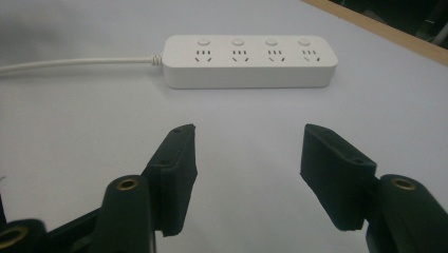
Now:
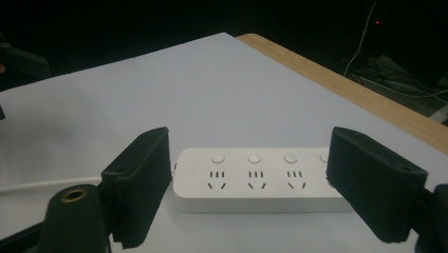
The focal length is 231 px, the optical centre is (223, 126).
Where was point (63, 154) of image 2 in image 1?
[50, 51]
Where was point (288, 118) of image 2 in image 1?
[271, 25]
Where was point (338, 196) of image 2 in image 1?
[314, 67]
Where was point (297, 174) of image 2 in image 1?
[277, 52]
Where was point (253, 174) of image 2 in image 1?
[236, 52]
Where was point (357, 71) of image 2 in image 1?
hidden
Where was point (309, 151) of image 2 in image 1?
[288, 37]
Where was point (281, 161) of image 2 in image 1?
[263, 44]
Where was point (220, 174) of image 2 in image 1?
[206, 52]
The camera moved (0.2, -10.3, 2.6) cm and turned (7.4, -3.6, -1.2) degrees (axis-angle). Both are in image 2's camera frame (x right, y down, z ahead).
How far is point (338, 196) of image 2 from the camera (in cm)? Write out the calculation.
In image 1: (314, 67)
Lens distortion: small
With the camera's turn undone = (314, 67) rotated by (-7.4, 3.6, 1.2) degrees = (330, 99)
Parallax in y = 99 - 196 = -97 px
Pixels from centre = 99 - 126 = -27 px
Depth = (focal length * move down - pixels from centre * move ahead) / parallax = (231 * (-10.3) - (-27) * 2.6) / (-97) = (-2379.3 - (-70.2)) / (-97) = -2309.1 / (-97) = 23.8 cm
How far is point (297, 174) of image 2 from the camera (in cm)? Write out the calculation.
In image 1: (277, 52)
Lens distortion: small
With the camera's turn undone = (277, 52) rotated by (-7.4, 3.6, 1.2) degrees = (292, 84)
Parallax in y = 84 - 174 = -90 px
Pixels from centre = 84 - 126 = -42 px
Depth = (focal length * move down - pixels from centre * move ahead) / parallax = (231 * (-10.3) - (-42) * 2.6) / (-90) = (-2379.3 - (-109.2)) / (-90) = -2270.1 / (-90) = 25.2 cm
